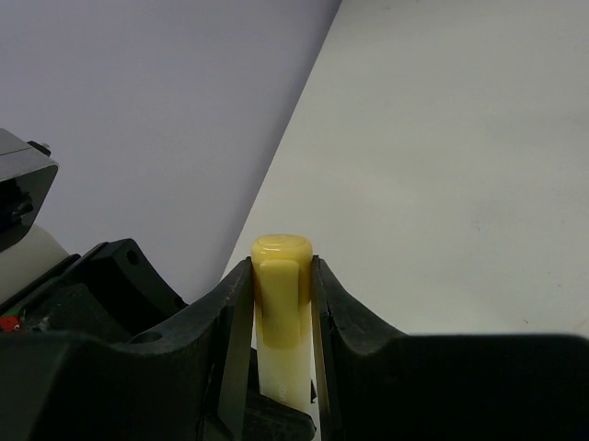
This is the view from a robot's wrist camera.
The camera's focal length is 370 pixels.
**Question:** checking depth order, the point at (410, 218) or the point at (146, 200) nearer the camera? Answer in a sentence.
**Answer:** Of the point at (410, 218) and the point at (146, 200), the lower depth value goes to the point at (410, 218).

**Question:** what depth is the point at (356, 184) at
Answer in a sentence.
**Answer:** Along the camera's viewing axis, the point at (356, 184) is 0.42 meters out.

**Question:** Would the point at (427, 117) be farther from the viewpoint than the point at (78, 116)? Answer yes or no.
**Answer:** no

